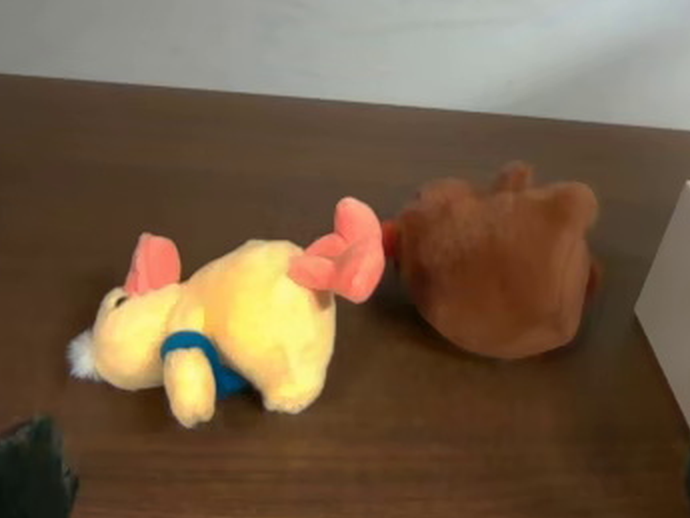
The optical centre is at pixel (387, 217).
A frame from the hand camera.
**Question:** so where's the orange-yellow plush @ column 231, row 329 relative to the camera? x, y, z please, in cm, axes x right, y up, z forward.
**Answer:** (-6.8, -4.8, 28.2)

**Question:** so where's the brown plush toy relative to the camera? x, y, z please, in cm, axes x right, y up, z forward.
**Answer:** (5.1, -1.5, 32.8)

